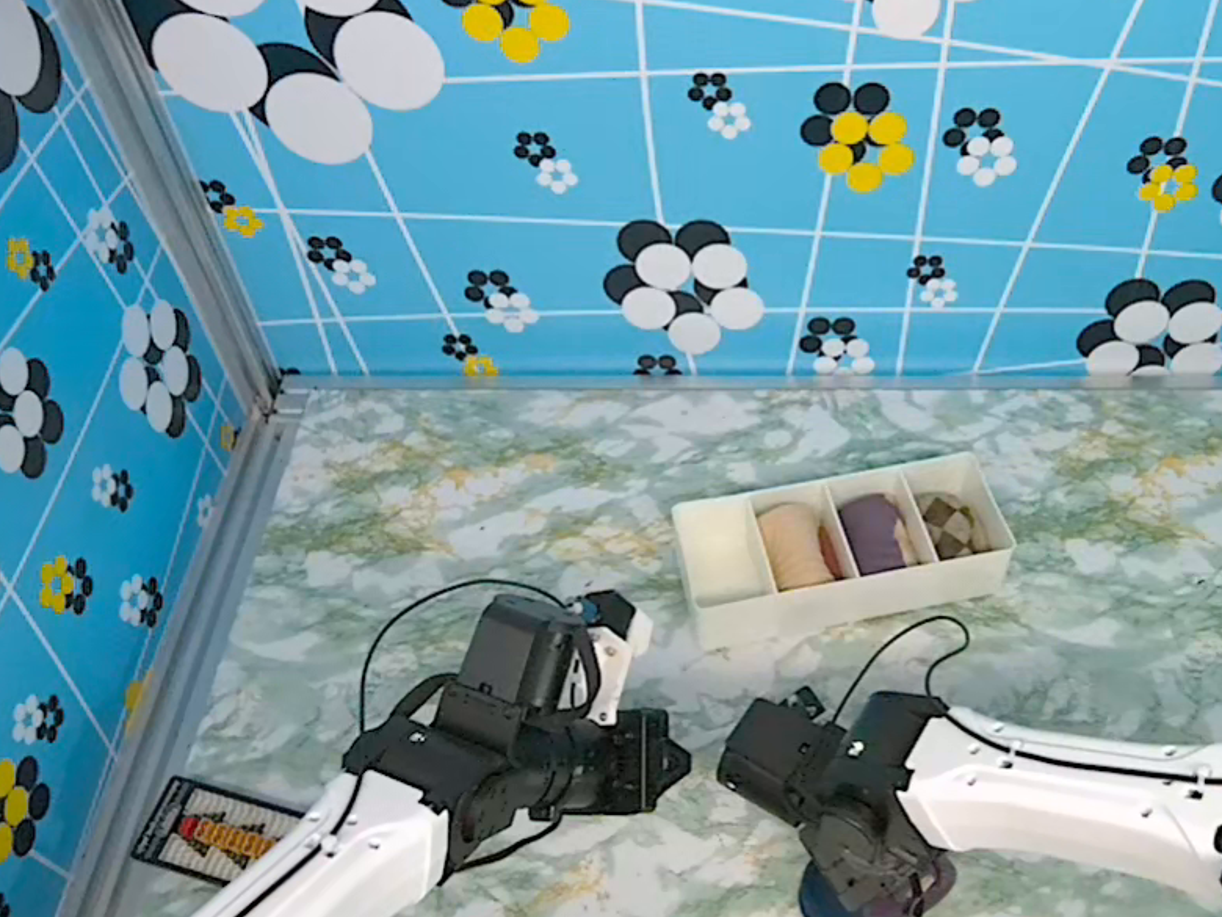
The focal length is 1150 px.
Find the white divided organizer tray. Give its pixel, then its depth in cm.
(785, 544), 102.2 cm
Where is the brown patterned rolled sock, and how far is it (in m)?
(948, 519), 1.048 m
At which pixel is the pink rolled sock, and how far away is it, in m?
(799, 555), 1.017 m
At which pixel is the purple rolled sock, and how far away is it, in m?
(870, 521), 1.048 m
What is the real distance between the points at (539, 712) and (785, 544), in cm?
38.2
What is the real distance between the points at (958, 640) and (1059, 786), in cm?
47.8
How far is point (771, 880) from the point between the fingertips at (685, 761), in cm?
13.4
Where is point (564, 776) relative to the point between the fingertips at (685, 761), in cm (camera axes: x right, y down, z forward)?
-6.8, -2.1, -12.8
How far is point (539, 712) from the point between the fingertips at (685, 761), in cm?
18.6
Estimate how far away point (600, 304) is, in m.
1.194
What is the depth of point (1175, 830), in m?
0.504
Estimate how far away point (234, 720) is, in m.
0.984
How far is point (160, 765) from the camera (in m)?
0.977
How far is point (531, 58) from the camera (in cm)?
99.7
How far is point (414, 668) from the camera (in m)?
1.016
